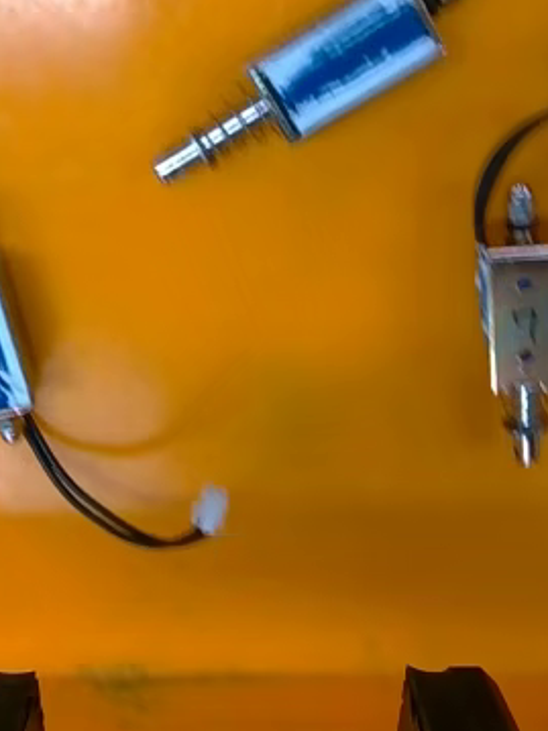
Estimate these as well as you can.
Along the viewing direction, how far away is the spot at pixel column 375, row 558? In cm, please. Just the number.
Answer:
19.6
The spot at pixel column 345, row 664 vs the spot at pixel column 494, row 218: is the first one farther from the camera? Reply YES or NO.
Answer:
YES
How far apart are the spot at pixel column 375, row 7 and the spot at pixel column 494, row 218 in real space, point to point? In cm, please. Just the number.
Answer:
4.9
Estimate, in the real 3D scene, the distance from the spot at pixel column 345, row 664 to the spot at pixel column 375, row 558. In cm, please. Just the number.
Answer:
3.4
